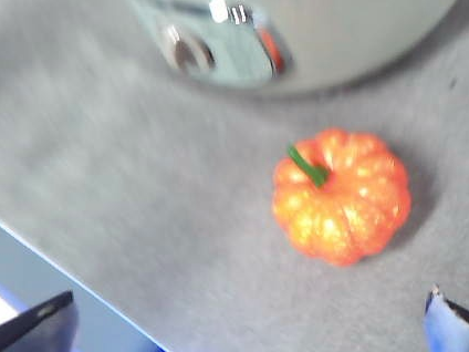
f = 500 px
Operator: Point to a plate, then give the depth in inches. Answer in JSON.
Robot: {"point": null, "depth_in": null}
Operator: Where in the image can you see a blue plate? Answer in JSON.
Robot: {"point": null}
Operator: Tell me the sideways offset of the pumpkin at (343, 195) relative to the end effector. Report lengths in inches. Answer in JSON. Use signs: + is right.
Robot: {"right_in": 2.1}
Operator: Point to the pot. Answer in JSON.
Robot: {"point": [311, 6]}
